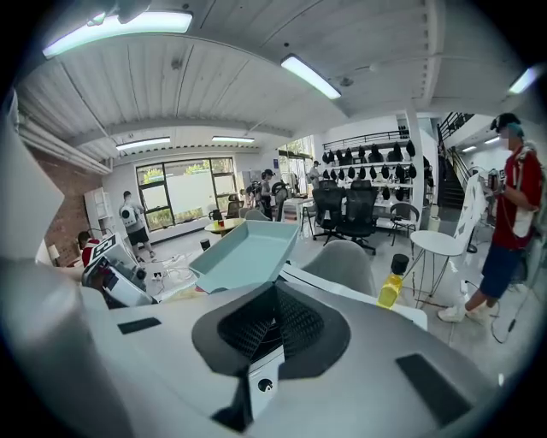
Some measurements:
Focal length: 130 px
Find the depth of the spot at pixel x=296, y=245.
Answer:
2.37 m
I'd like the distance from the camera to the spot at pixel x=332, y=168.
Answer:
2.76 m
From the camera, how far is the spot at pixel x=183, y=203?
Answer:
3.86 m
